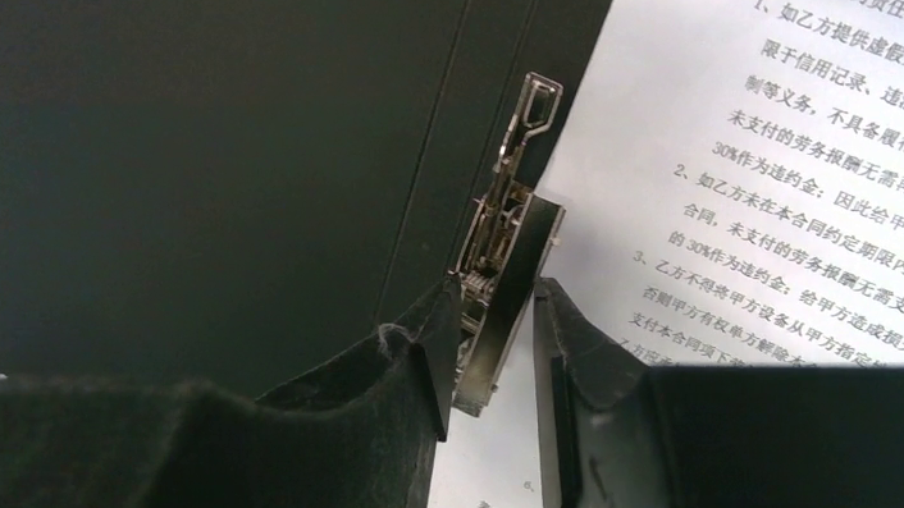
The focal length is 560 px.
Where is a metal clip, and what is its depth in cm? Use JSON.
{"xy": [515, 222], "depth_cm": 16.1}
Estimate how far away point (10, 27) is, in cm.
22.8
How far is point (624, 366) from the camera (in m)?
0.08
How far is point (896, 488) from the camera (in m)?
0.03
